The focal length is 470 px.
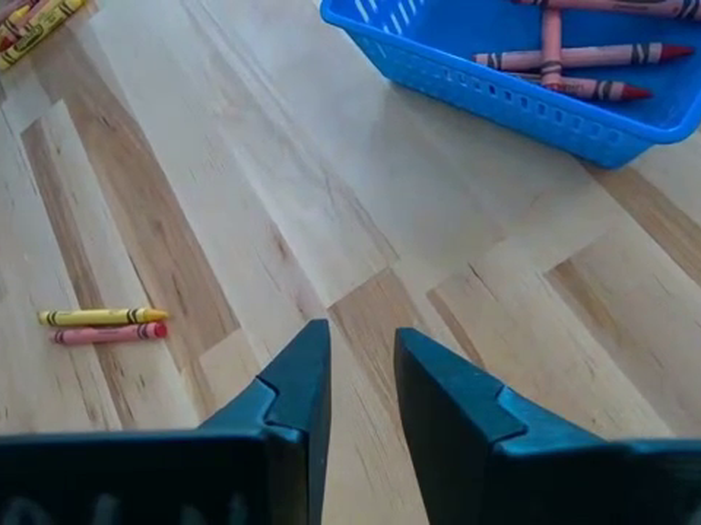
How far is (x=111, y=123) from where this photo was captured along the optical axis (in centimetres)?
31.3

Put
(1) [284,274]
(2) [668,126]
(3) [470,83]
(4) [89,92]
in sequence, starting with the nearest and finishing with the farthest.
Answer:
(2) [668,126] < (3) [470,83] < (1) [284,274] < (4) [89,92]

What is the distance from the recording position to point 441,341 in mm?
217

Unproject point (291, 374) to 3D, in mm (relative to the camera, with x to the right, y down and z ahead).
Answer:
(-10, 18, 78)

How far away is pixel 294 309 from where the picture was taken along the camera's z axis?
0.792 ft

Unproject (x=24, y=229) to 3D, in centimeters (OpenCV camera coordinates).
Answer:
(-22.4, -2.3, 31.3)

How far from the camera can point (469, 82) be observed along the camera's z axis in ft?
0.65

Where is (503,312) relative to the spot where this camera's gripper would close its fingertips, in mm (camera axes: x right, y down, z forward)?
(62, 4, 103)

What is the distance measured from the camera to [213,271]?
0.854 feet

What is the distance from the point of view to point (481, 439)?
0.210ft

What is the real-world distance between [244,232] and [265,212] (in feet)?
0.05

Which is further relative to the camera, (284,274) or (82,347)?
(82,347)

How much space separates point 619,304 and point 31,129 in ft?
1.28

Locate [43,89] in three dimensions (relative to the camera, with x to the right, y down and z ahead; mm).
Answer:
(-231, -130, 343)

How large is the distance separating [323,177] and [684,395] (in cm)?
18.5

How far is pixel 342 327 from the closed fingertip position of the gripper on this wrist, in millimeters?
123

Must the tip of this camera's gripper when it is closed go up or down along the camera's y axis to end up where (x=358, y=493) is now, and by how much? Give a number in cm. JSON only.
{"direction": "down", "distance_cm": 8.5}

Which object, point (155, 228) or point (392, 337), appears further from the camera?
point (155, 228)

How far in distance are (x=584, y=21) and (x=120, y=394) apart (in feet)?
1.01

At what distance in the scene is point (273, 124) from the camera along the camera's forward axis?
0.27 metres

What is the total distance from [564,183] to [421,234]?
0.07 m

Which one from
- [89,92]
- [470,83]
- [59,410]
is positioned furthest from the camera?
[89,92]

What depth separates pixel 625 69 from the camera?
218 mm

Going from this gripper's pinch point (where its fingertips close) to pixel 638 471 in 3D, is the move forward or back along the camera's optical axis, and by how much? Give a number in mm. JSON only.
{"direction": "back", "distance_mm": 71}

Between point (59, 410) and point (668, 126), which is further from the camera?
point (59, 410)

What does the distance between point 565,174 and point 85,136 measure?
11.84 inches

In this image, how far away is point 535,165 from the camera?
224 mm
